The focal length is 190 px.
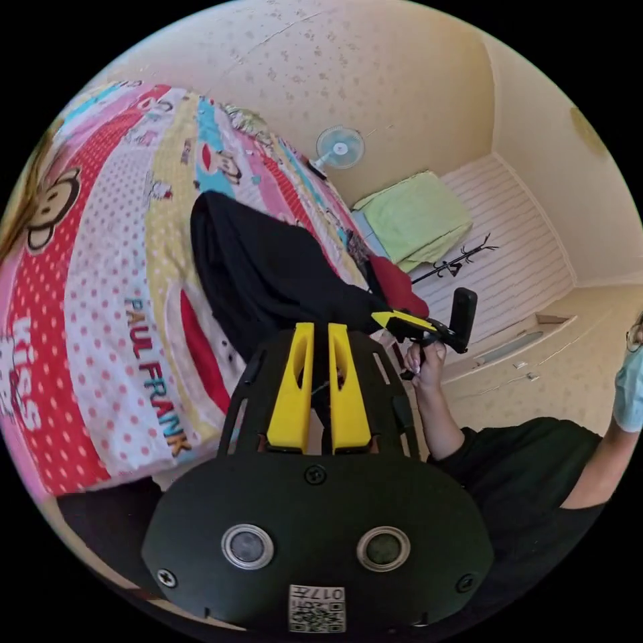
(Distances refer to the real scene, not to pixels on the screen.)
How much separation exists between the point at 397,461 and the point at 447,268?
91.28 inches

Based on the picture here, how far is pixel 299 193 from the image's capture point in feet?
2.183

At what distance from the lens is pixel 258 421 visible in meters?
0.065

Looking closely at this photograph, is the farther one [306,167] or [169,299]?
[306,167]

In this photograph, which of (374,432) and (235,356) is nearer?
(374,432)

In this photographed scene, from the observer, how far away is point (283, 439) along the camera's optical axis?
61 mm

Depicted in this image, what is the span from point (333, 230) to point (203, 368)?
0.804 meters

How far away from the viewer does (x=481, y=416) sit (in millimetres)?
824

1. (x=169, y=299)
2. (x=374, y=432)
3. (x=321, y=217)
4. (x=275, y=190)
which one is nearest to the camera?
(x=374, y=432)

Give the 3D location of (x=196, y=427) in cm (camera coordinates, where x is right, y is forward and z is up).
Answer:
(-13.3, 15.5, -10.2)

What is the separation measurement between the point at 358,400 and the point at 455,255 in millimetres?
2385

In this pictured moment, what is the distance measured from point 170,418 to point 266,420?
152 mm

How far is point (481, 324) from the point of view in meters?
1.756

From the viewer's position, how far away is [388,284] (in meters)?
0.786

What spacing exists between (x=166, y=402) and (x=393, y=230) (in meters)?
2.156

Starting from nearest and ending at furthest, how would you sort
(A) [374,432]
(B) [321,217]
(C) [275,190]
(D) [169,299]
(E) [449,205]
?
(A) [374,432]
(D) [169,299]
(C) [275,190]
(B) [321,217]
(E) [449,205]

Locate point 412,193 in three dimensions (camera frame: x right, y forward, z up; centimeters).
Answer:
(95.3, 160.8, 147.2)

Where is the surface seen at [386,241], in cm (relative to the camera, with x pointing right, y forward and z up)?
(65.3, 181.7, 92.8)

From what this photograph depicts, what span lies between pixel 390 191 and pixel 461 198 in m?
0.884

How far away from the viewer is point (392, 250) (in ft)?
5.970

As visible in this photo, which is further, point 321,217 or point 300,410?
point 321,217

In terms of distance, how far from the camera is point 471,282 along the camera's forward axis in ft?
5.695

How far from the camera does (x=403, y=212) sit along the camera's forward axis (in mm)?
1686
